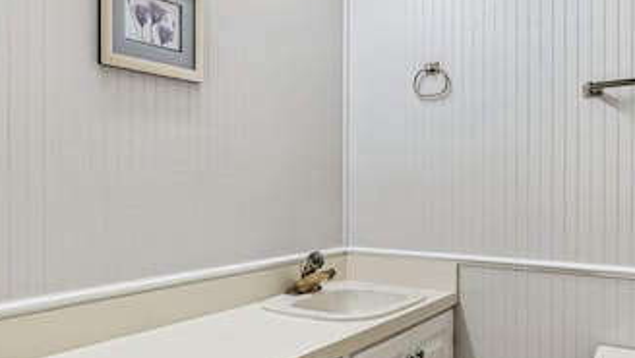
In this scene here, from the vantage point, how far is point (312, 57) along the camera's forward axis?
2.25 metres

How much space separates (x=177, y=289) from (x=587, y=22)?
5.16ft

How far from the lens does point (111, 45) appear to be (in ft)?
4.92

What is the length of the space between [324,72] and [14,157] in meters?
1.28

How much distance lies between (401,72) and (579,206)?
2.77 ft

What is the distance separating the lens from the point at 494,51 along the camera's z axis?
2.07m

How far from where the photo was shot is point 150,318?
5.23 feet

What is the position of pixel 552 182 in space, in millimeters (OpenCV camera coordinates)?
(811, 14, 1948)

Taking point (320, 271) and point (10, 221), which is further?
point (320, 271)

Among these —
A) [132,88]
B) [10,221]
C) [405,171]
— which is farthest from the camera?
[405,171]

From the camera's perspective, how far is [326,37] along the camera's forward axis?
7.63 feet

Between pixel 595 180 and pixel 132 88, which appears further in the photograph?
pixel 595 180

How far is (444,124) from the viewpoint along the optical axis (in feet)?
7.16

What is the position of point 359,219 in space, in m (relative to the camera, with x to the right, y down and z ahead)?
(0.18, 0.17, 2.41)

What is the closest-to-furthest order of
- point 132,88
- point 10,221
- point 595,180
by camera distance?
point 10,221
point 132,88
point 595,180

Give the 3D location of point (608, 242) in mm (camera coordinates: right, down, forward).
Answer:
(952, 209, 1843)

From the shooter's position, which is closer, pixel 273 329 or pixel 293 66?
pixel 273 329

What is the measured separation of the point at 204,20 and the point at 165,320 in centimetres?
91

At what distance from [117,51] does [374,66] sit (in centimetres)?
115

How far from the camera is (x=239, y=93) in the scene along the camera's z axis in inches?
75.5

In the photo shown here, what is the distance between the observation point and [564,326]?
192cm

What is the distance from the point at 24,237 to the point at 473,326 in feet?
5.02

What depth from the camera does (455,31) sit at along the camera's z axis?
84.7 inches
